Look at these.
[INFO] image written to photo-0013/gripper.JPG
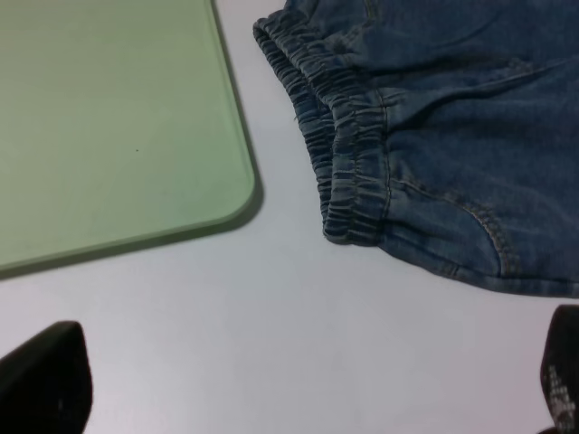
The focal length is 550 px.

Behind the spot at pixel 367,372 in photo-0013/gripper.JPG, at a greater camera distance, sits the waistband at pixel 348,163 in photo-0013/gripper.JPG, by 0.07m.
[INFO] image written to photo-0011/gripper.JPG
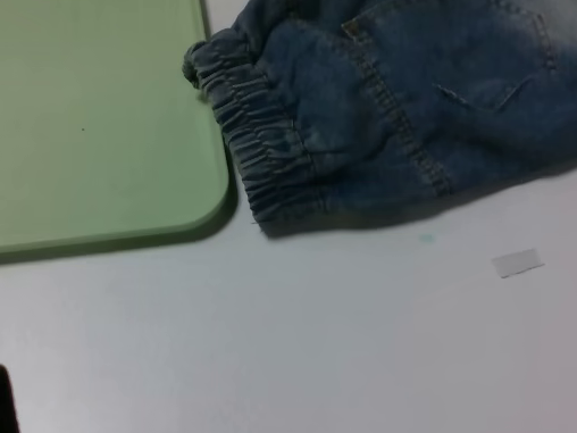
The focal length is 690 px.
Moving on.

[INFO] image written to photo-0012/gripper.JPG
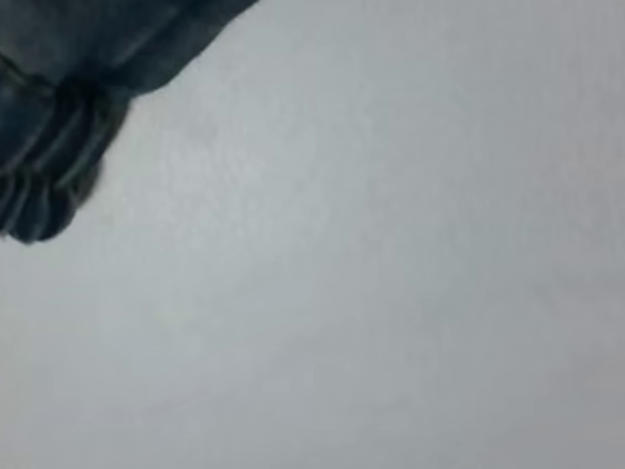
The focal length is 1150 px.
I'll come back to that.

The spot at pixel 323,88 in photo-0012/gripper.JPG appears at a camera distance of 0.24m.
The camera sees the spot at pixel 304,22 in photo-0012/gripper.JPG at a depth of 0.24m.
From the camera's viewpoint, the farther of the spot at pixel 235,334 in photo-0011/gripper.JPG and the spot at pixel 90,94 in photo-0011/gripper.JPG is the spot at pixel 90,94 in photo-0011/gripper.JPG.
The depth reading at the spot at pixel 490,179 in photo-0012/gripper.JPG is 0.24m.
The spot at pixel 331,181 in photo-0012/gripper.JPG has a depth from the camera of 0.25m.
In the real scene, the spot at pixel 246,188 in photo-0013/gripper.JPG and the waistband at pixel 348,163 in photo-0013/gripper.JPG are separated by 0.08m, point to point.
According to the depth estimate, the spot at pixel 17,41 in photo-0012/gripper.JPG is 0.22m from the camera.
